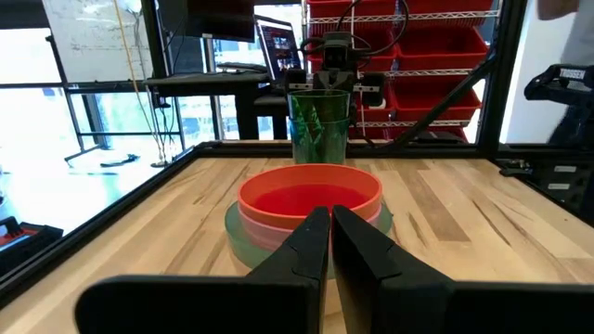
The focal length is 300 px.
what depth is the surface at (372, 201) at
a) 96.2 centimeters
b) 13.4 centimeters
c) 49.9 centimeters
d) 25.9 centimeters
d
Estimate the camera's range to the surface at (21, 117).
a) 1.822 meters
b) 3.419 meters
b
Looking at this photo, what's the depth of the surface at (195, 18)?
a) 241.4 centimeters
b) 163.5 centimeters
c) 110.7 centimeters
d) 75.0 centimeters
c
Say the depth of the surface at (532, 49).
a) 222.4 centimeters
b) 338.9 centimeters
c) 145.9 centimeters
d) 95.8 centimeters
a
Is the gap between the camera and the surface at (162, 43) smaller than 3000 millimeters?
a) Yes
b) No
a
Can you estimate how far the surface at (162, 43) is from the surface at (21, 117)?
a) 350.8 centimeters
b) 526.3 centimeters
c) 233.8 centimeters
a
